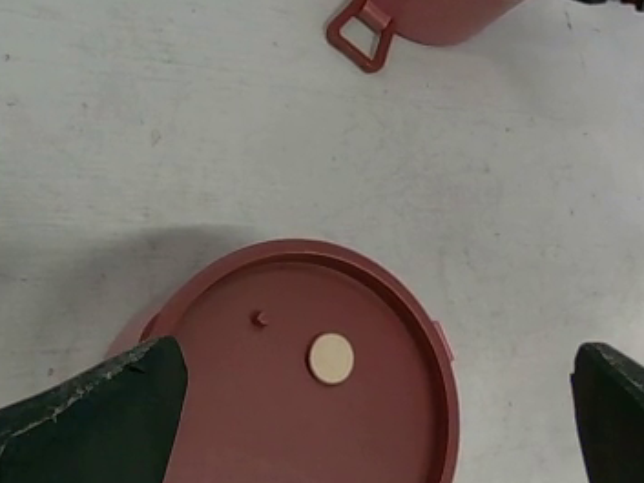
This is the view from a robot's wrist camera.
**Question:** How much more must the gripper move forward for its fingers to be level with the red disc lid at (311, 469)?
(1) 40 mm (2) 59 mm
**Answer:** 1

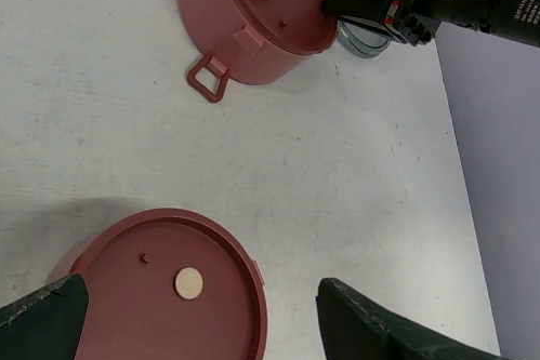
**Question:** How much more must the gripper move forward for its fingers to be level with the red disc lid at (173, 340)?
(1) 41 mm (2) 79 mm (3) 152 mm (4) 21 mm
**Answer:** 1

